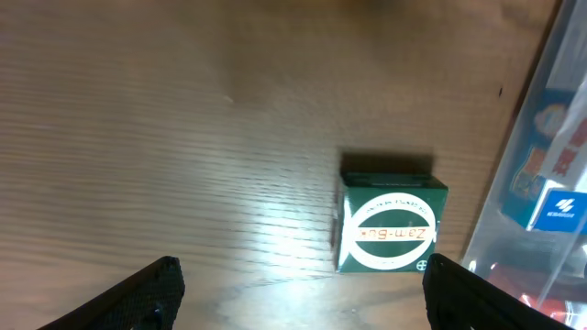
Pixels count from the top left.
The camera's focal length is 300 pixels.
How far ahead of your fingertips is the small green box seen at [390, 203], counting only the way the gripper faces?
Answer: ~7.9 centimetres
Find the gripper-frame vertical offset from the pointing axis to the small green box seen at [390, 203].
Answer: 2.6 centimetres down
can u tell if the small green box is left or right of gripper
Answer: Right
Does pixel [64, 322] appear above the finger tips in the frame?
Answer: No
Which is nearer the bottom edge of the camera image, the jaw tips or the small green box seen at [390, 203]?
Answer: The jaw tips
